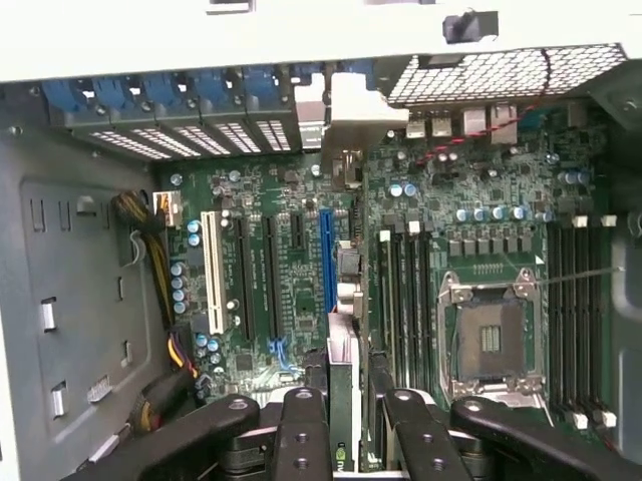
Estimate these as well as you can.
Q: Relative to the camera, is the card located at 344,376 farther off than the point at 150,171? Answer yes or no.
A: no
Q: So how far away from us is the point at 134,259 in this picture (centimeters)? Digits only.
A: 24.3
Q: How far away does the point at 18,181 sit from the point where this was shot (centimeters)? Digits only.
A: 15.6
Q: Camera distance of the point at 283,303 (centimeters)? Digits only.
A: 28.7
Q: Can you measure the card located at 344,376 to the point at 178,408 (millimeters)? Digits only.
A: 163
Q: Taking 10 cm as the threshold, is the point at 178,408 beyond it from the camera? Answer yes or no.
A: yes
